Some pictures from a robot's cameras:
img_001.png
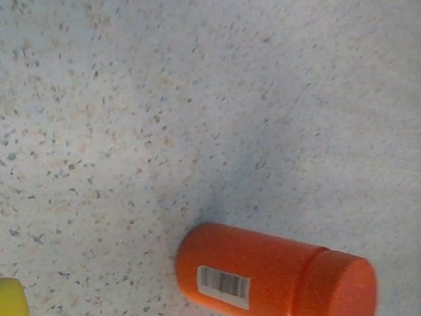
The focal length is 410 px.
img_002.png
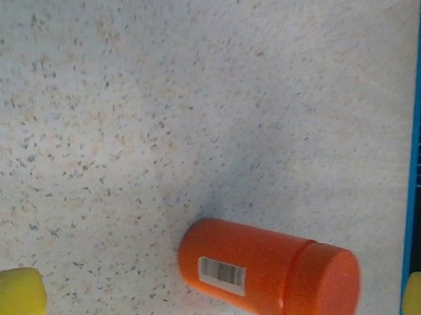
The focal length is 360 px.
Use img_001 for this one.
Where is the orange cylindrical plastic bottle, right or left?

Right.

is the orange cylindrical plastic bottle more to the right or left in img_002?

Right.

